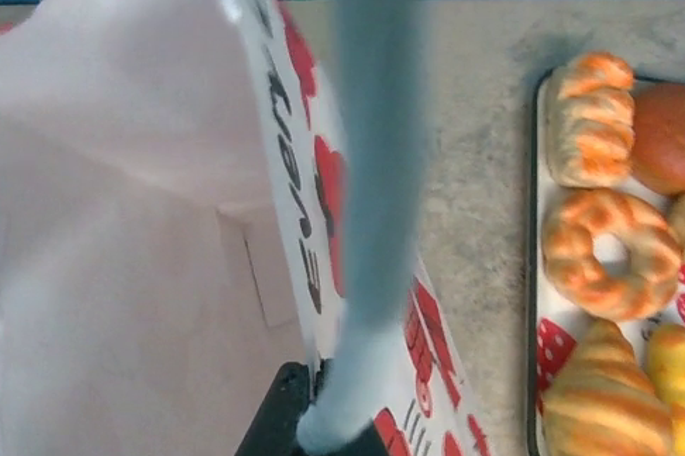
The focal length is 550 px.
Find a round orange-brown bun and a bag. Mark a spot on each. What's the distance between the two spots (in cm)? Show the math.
Round orange-brown bun: at (682, 149), depth ≈ 42.9 cm
Bag: at (97, 185), depth ≈ 26.3 cm
Gap in the image plane ≈ 39.7 cm
Depth gap = 42.9 - 26.3 = 16.6 cm
Total distance = sqrt(gap in the image plane^2 + depth gap^2) = sqrt(39.7^2 + 16.6^2) = 43.0 cm
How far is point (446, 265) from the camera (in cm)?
42.7
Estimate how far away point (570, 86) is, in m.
0.44
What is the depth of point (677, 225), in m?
0.42
